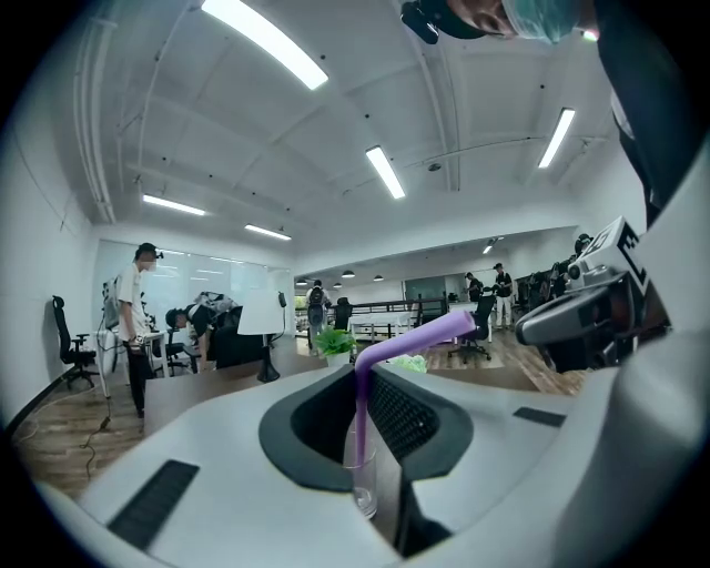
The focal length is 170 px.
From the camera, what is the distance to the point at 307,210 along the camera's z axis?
4.303 m

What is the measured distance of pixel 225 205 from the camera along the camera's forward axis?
3283mm

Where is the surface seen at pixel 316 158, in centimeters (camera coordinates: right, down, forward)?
(-73.0, -231.0, 262.7)

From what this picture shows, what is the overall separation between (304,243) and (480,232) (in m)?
4.779

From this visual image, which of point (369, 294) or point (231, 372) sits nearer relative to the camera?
point (231, 372)

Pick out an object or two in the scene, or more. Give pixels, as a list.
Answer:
- small clear cup (365, 486)
- purple bendy straw (361, 412)

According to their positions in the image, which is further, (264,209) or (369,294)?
(369,294)

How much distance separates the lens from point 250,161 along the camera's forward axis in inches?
94.38

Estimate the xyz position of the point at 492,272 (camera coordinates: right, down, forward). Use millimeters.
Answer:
(4212, -339, 4382)

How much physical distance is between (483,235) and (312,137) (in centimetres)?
367.8

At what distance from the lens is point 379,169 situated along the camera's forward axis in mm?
2009

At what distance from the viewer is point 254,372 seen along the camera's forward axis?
26.21 inches

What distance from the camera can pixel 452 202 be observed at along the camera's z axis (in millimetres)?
3218

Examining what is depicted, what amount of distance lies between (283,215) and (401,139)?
3.316m

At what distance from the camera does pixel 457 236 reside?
314.9 cm

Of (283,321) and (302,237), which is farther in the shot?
(302,237)

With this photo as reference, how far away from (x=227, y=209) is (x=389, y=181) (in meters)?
3.941

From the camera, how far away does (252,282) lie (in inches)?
164.39
